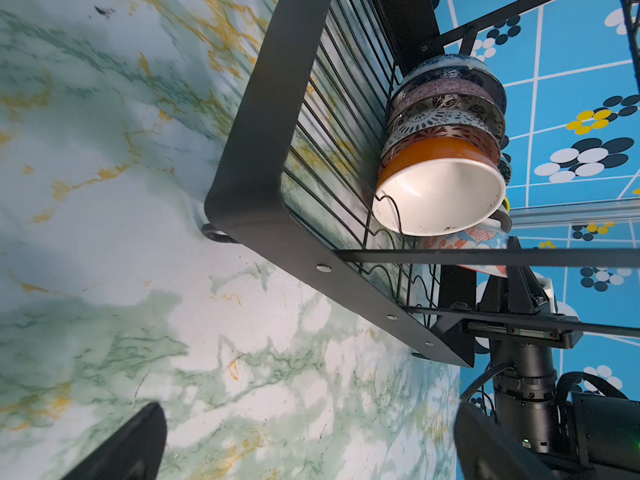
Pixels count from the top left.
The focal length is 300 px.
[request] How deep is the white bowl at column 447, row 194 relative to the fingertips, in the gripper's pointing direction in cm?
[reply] 24.5
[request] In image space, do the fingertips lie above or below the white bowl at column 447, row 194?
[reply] Below
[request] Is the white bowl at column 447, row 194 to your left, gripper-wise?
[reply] No
